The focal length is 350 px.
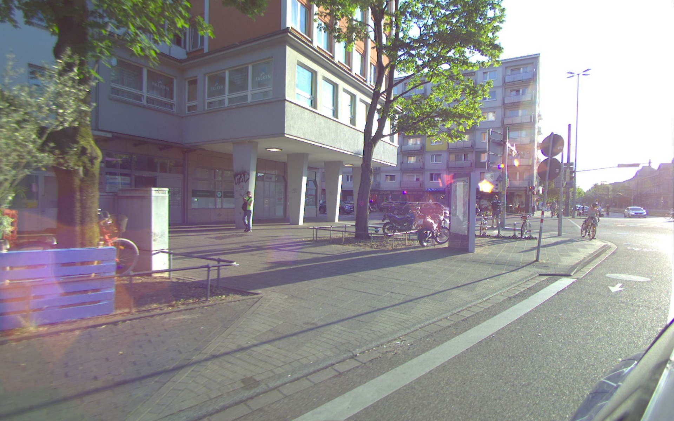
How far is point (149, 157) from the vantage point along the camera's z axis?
17970mm

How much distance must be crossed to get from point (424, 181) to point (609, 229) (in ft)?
117

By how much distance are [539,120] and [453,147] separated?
15.4 meters

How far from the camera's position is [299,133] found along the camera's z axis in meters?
15.5

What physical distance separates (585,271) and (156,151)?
691 inches

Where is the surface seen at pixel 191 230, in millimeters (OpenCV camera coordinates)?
(-5899, 980, 14585)

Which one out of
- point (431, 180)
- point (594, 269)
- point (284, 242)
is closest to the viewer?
point (594, 269)

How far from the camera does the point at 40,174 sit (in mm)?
13455

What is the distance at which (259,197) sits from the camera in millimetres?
22984

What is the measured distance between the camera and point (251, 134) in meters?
15.6

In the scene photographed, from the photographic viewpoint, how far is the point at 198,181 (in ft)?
66.3

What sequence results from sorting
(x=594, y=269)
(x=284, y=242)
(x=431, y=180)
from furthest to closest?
(x=431, y=180) > (x=284, y=242) > (x=594, y=269)

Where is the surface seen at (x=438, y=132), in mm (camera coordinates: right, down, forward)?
(4404, -2948, 14481)

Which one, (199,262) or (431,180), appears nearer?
(199,262)

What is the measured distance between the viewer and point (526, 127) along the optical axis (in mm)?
47978

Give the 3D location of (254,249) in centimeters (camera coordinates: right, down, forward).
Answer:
(-229, 122, 1025)

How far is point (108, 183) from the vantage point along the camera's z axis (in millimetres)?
15356

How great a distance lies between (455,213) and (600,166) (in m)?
43.5

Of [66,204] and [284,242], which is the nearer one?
[66,204]

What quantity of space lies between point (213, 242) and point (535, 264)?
9.40 metres

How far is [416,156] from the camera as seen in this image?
55933mm

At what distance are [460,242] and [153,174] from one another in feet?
46.8

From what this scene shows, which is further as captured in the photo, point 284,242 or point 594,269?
point 284,242
